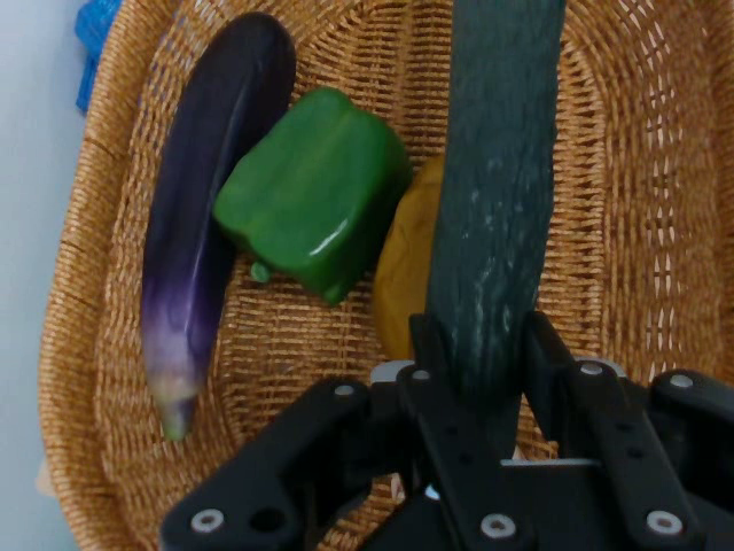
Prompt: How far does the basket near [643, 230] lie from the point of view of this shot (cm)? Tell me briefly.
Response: Somewhere near 28.9 cm.

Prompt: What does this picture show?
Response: A black gripper is at a long dark green cucumber above a woven basket that also holds an eggplant, a green pepper and a yellow-brown item.

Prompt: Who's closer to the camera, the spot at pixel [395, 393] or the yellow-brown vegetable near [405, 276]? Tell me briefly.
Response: Going with the spot at pixel [395, 393].

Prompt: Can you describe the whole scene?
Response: A brown woven basket sits on a pale surface, with a dark purple eggplant on the left and a shiny green pepper beside it. A long dark green cucumber is between the black gripper fingers and partly covers a rounded yellow-brown item. A bit of something bright blue shows outside the basket at the upper left.

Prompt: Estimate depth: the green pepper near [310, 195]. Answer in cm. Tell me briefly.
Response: 26.9 cm from the camera.

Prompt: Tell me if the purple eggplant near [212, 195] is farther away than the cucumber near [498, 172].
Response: yep

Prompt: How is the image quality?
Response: The picture is a little soft and grainy, but the main objects are easy to make out.

